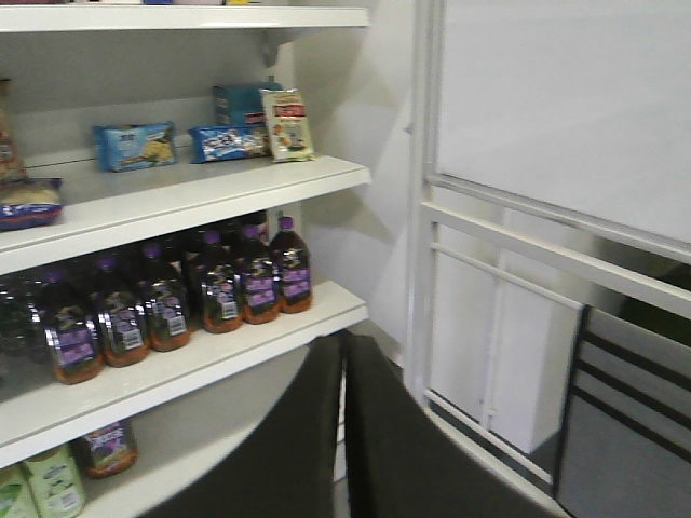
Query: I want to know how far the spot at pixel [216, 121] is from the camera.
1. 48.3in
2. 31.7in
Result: 1.
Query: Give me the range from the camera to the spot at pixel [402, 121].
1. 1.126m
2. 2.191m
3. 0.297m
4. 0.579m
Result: 1.
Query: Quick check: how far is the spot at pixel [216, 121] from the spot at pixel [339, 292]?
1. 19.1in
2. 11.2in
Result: 1.
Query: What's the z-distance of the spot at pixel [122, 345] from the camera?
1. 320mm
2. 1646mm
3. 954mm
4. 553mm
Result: 3.
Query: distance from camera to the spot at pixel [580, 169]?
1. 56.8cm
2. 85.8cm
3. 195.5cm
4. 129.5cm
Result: 1.
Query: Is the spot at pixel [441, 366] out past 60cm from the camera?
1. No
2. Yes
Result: 2.
